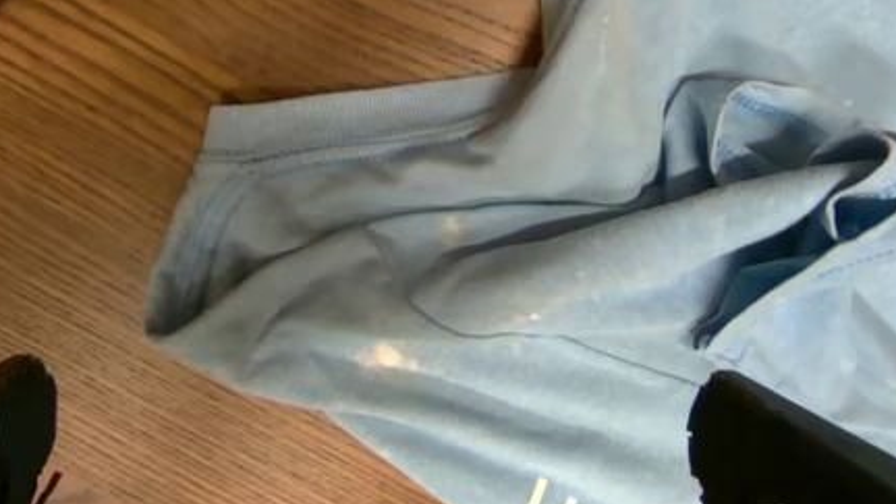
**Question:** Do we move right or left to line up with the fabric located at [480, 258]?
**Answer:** Right

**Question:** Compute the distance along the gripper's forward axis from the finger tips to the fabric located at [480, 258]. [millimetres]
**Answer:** 112mm

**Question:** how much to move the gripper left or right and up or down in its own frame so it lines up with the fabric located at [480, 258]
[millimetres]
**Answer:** Right 34mm; down 54mm

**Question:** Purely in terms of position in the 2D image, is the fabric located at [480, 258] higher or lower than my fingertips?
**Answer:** Higher

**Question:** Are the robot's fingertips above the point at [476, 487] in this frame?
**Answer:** Yes

